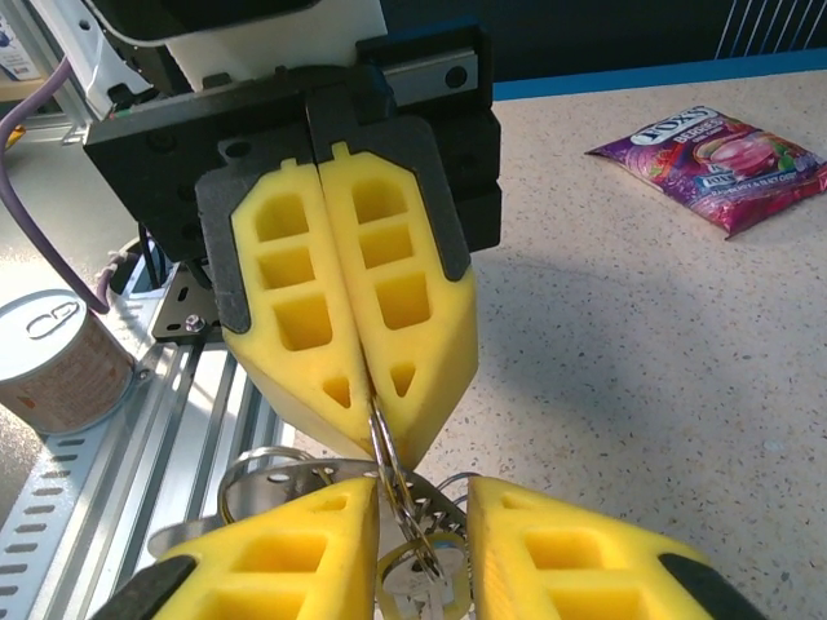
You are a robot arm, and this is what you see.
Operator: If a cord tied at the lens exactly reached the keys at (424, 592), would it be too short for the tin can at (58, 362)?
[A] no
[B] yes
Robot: B
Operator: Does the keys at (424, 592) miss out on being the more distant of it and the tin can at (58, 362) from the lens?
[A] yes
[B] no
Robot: A
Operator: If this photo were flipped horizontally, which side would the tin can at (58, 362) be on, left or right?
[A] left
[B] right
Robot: B
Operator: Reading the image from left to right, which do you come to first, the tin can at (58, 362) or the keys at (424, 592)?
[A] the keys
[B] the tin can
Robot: B
